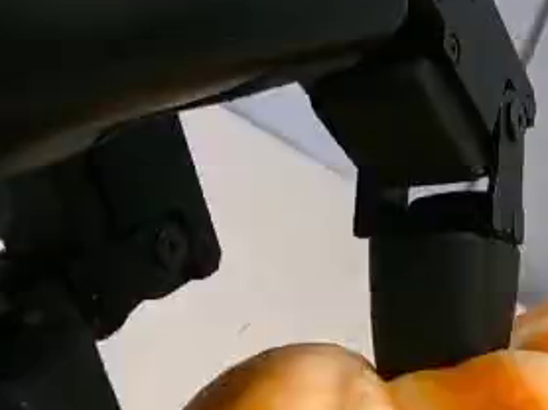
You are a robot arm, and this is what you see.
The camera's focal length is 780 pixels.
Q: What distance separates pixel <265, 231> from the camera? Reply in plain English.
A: Roughly 16.9in from the viewpoint.
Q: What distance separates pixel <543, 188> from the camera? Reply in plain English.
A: Roughly 16.9in from the viewpoint.
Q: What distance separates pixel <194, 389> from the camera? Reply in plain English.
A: Roughly 12.6in from the viewpoint.
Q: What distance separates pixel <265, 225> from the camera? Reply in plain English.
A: Roughly 17.1in from the viewpoint.
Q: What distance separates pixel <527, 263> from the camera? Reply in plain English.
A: Roughly 17.8in from the viewpoint.
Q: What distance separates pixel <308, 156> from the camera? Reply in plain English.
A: Roughly 20.4in from the viewpoint.
